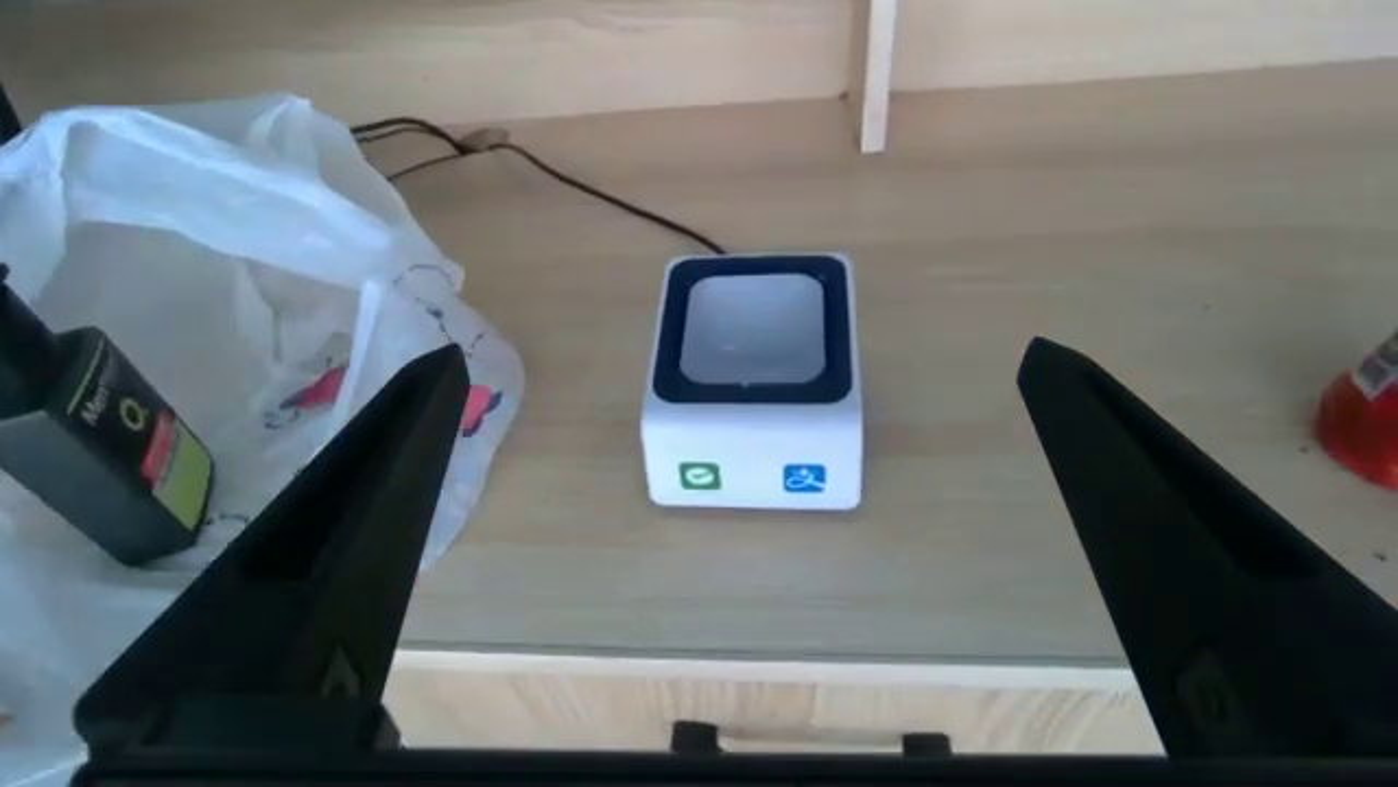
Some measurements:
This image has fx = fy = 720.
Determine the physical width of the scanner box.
9.1 centimeters

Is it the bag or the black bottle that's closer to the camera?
The black bottle

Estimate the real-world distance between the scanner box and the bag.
29.9 centimeters

